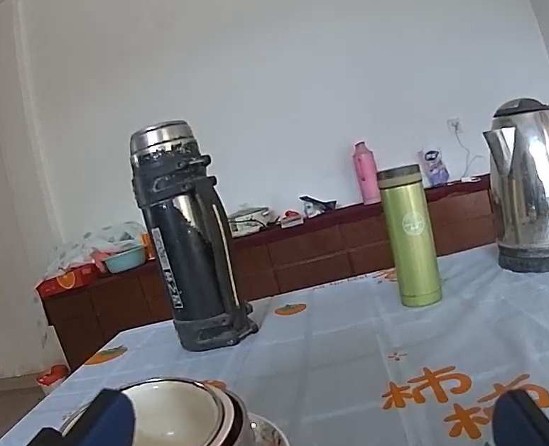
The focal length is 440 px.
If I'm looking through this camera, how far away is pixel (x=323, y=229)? 2.30 m
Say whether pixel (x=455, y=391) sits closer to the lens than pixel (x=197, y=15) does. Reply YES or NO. YES
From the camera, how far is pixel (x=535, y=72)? 2.35 m
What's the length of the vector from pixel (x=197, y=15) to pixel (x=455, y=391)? 2.89 m
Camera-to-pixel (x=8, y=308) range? 3.14 m
